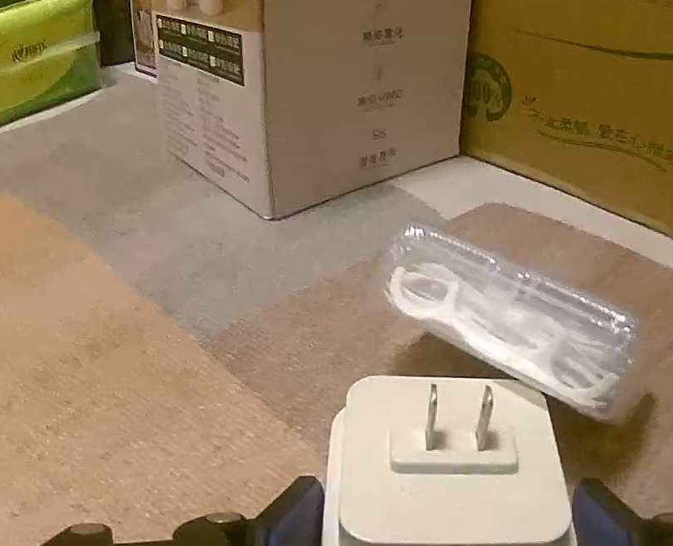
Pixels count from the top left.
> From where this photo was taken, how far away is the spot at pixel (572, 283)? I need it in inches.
9.9 inches
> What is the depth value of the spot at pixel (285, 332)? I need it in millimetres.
230 millimetres
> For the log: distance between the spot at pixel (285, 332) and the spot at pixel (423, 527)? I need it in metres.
0.117 metres
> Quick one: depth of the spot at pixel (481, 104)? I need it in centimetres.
34.3 centimetres
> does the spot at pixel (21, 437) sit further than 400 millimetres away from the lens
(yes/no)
no
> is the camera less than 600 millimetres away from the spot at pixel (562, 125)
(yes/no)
yes
